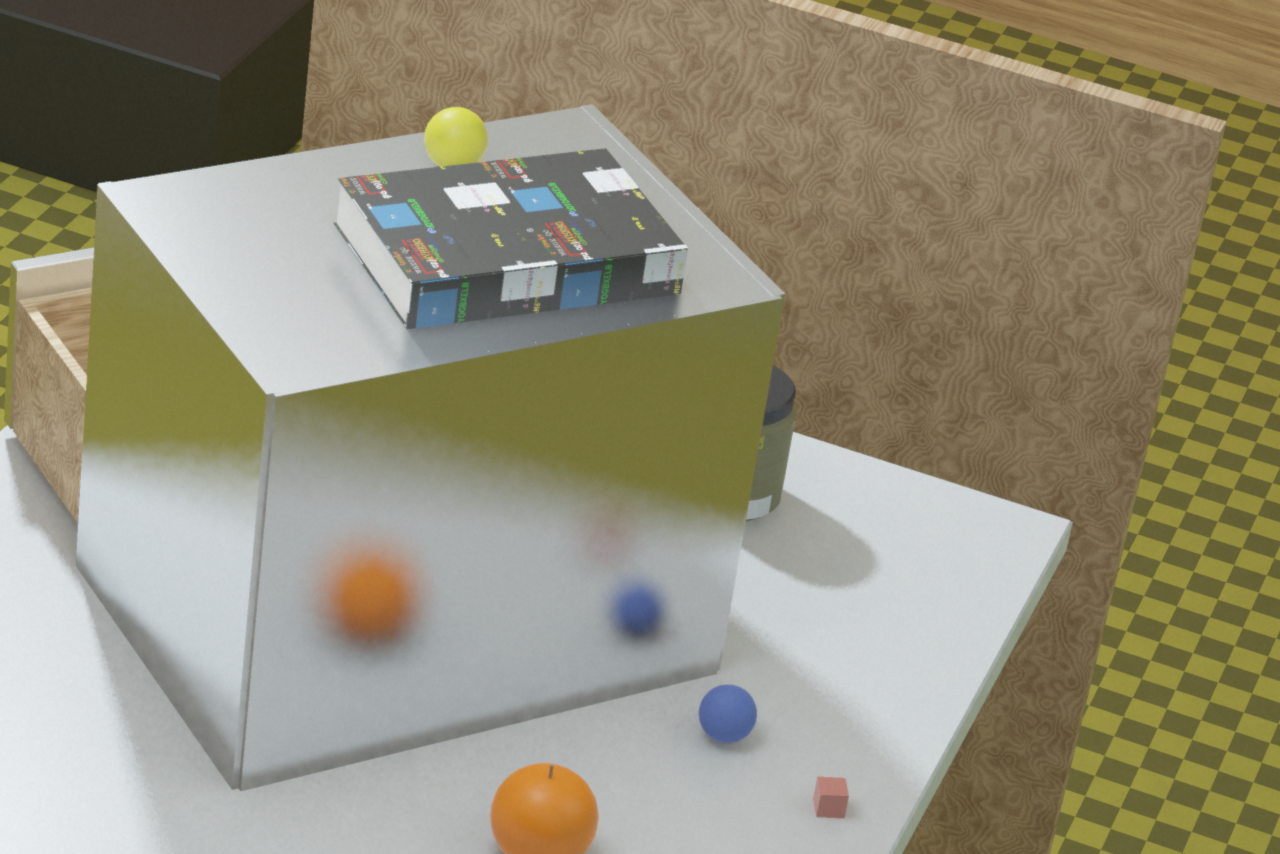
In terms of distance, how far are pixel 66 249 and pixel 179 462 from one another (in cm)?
233.2

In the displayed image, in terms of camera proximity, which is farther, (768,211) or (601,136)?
(768,211)

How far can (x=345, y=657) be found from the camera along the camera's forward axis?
8.136 feet

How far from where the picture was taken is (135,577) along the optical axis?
2582mm

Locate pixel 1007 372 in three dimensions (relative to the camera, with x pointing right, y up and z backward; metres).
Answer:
(0.297, 0.044, -3.104)

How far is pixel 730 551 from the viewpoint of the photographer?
8.559 ft

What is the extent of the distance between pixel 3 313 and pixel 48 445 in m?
1.924

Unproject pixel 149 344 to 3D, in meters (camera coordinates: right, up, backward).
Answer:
(-0.317, 0.053, -2.482)

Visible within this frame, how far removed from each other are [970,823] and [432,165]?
100.9 centimetres

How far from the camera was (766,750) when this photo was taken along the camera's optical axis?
8.548 feet

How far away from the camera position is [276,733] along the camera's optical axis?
2486mm

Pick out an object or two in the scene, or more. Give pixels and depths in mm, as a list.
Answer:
- book (508, 237): 2453 mm

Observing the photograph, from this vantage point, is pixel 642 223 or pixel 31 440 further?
pixel 31 440

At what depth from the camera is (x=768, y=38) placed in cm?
303.6

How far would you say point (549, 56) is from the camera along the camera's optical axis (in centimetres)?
311.8

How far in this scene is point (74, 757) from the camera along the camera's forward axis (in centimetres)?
250.6

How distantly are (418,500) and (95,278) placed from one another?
11.25 inches
